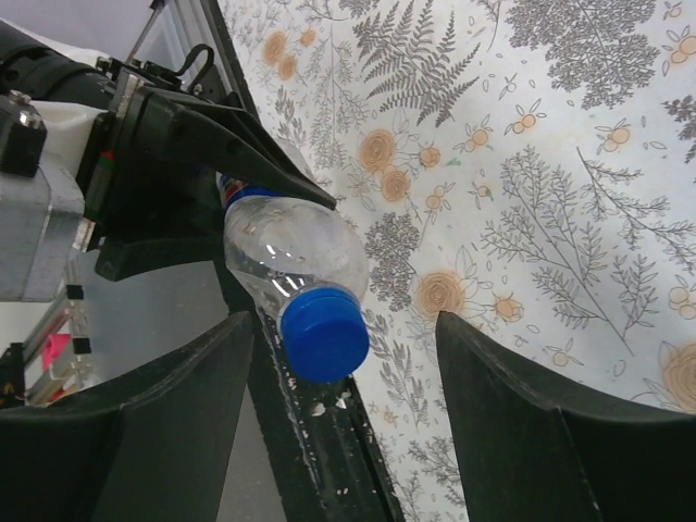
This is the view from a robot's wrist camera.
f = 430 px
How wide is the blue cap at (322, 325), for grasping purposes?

29 mm.

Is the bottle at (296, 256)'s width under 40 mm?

Nope.

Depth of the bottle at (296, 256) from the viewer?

172 mm.

